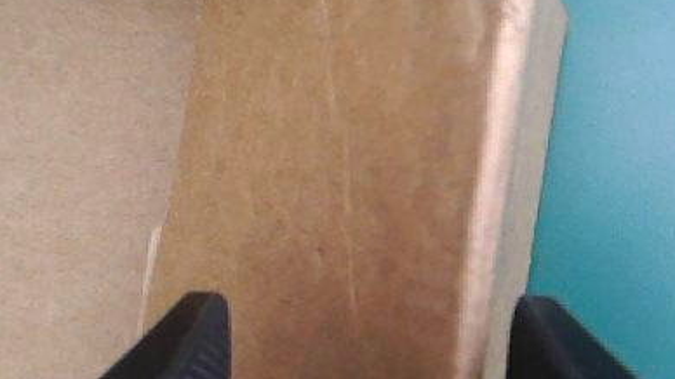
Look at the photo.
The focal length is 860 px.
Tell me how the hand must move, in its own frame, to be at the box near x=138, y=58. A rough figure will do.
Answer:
62mm left, 8mm up and 126mm forward to reach the box.
